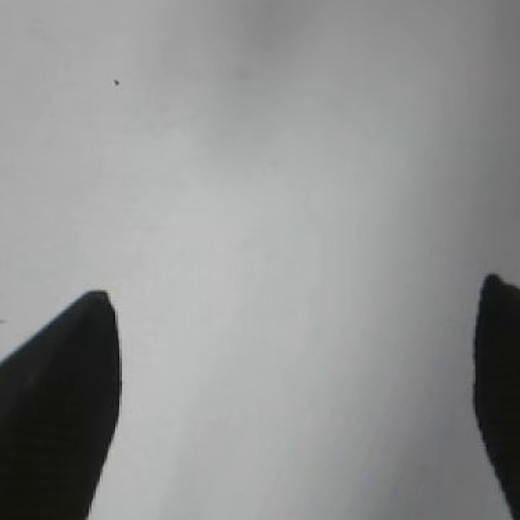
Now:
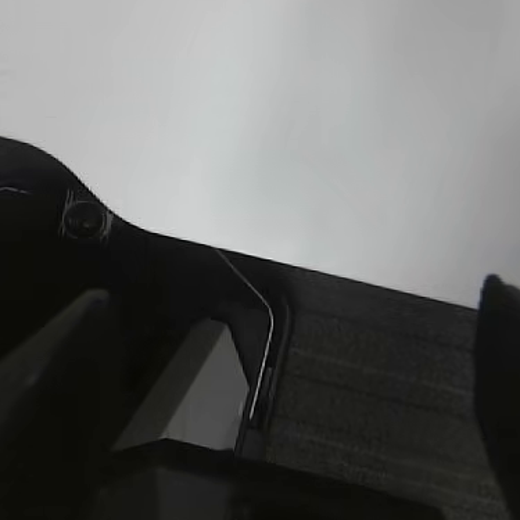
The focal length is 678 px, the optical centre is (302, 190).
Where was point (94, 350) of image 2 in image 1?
on the gripper
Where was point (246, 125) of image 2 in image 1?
out of view
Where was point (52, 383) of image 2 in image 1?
on the gripper
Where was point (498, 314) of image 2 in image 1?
on the gripper
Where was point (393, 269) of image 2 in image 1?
out of view
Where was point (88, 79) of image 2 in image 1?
out of view
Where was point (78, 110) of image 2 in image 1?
out of view
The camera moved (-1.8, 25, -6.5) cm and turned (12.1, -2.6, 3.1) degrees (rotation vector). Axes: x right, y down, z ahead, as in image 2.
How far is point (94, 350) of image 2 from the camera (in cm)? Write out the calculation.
In image 1: it moves with the camera, so can't triangulate
Estimated depth ~ 10.5 cm
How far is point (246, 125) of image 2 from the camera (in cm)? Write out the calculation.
In image 1: out of view, so can't triangulate
Estimated depth ~ 28.9 cm
